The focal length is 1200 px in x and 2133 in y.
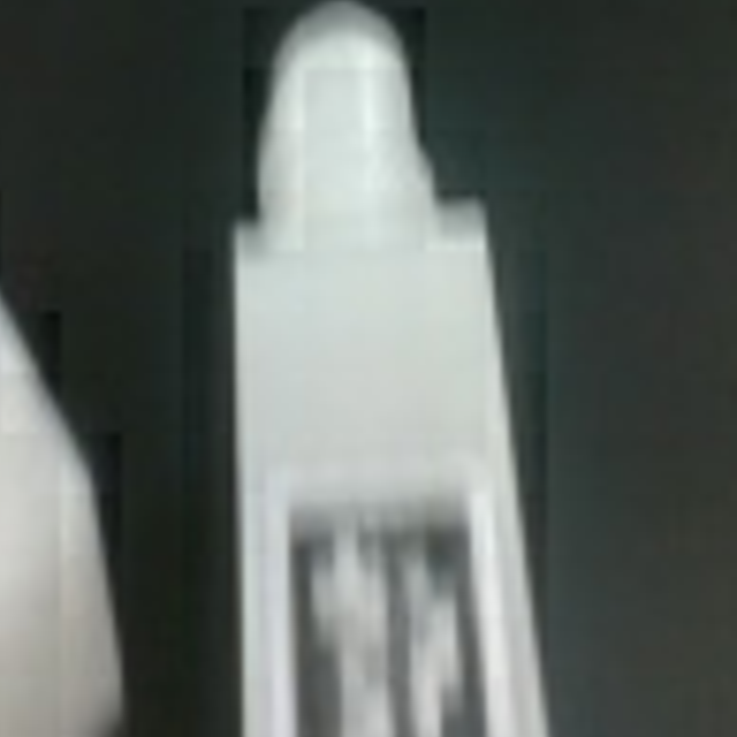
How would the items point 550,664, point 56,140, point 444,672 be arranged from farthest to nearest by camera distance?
point 56,140, point 550,664, point 444,672

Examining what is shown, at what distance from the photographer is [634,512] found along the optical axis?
168 millimetres

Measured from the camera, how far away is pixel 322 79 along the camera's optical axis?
0.158 metres

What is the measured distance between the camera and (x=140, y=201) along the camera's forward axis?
18.2 cm

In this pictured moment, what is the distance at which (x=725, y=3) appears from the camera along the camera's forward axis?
196 mm

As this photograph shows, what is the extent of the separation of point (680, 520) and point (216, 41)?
0.082m

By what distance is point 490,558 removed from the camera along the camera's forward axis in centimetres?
13.0

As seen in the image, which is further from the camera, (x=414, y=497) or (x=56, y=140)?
(x=56, y=140)

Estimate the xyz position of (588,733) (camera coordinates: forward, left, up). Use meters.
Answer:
(0.158, -0.028, -0.026)

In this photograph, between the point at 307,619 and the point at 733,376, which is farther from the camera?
the point at 733,376

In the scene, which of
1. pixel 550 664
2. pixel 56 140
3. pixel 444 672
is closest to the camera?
pixel 444 672

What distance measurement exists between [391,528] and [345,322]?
0.016m

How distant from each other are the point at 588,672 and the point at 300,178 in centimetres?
5.2

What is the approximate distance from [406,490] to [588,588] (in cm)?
4.1

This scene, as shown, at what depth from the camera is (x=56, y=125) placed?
0.186m

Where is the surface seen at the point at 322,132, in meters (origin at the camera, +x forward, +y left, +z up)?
(0.155, 0.006, 0.017)

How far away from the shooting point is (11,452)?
0.440 feet

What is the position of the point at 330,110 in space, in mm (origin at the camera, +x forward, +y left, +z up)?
(156, 5, 19)

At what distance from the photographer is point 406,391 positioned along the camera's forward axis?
0.137m

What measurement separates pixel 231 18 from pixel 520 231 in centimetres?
5.1

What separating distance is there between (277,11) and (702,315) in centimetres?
7.2

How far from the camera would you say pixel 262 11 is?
194mm

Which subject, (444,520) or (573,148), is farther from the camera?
(573,148)
